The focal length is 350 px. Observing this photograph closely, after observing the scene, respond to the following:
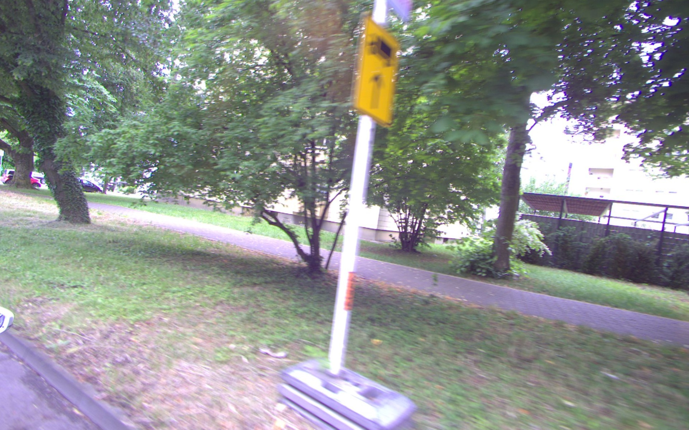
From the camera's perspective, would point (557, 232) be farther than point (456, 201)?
Yes

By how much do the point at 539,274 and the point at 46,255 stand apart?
515 inches

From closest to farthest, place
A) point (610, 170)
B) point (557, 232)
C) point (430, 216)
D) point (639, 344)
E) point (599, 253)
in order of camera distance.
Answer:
point (430, 216), point (639, 344), point (599, 253), point (557, 232), point (610, 170)

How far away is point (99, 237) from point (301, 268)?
4.94m

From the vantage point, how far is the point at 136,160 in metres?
5.46

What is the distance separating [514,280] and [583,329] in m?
4.32

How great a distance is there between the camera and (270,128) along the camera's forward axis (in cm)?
371

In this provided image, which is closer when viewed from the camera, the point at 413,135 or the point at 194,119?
the point at 413,135

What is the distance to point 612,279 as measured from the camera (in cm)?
1302

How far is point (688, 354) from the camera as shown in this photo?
4.75m

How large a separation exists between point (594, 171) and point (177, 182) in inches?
2358

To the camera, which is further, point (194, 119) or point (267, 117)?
point (194, 119)

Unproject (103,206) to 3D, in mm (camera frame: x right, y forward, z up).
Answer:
(-12240, 17840, 865)

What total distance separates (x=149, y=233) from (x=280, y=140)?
7.92 meters

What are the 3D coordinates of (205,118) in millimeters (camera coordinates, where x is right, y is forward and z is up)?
(-2327, 5866, 1695)

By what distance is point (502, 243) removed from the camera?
997 cm

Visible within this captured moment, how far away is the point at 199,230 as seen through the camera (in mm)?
12344

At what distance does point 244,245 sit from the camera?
10.1m

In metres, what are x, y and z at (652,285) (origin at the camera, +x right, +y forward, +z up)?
(11.15, 12.86, -2.11)

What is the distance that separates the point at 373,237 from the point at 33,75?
1391 centimetres

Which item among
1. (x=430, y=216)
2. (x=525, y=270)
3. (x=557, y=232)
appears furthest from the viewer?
(x=557, y=232)

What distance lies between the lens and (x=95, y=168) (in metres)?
6.23

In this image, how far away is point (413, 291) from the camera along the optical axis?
6655 mm
